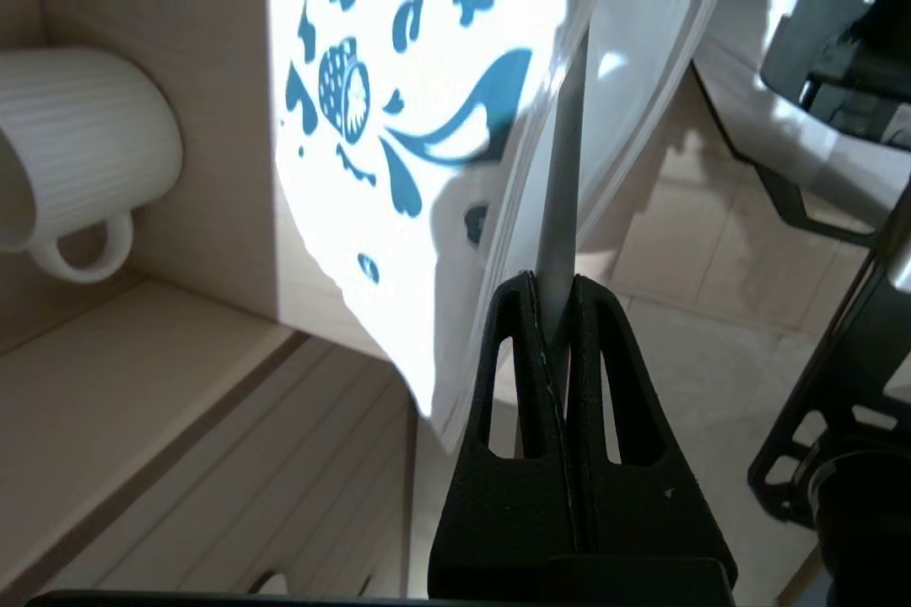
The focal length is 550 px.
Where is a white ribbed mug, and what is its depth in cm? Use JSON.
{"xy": [58, 152], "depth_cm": 25.9}
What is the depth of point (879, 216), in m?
0.694
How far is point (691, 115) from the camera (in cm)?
90.1
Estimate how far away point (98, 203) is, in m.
0.291
